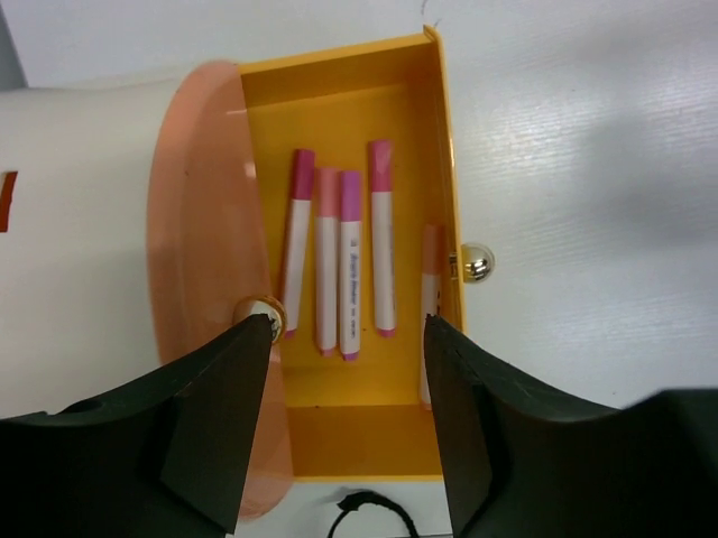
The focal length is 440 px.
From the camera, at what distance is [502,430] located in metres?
0.07

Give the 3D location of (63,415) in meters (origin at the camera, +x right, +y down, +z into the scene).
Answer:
(-0.048, 0.023, 0.069)

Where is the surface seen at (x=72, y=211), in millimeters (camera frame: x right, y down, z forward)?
(-95, -19, 142)

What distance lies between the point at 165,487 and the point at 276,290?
8.58 inches

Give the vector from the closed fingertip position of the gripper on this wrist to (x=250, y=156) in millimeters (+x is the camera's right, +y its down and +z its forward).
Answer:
(-43, -69, 47)

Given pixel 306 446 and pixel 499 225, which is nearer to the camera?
pixel 306 446

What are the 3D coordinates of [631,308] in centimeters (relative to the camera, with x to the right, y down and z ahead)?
(22.4, 3.3, 36.4)

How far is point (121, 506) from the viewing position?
63 mm

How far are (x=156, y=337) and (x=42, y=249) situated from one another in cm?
4.9

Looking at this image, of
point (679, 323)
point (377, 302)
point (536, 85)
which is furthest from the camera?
point (679, 323)

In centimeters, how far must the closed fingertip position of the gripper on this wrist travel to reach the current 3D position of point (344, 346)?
13.8

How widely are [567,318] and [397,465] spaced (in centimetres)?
21.6

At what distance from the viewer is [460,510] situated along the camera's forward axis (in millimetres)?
95

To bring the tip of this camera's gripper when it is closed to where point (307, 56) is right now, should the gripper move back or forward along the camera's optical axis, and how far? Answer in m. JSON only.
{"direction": "forward", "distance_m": 0.043}

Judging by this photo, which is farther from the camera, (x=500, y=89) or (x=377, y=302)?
(x=500, y=89)

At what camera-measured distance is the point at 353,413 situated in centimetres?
29.1

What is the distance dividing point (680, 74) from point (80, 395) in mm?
416

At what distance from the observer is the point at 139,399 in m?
0.08

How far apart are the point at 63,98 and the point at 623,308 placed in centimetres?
40.0

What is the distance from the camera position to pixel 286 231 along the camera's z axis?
27.9 cm

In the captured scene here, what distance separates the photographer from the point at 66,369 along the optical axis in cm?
14.6

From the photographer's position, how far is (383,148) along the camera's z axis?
260 millimetres

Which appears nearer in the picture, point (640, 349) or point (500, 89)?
point (500, 89)

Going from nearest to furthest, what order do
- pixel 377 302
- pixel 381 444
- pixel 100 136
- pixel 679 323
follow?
1. pixel 100 136
2. pixel 381 444
3. pixel 377 302
4. pixel 679 323

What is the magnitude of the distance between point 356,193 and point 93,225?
15.4 centimetres

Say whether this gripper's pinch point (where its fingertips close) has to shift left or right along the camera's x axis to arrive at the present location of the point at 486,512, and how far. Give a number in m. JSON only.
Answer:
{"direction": "right", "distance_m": 0.028}

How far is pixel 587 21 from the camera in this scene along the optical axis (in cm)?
32.0
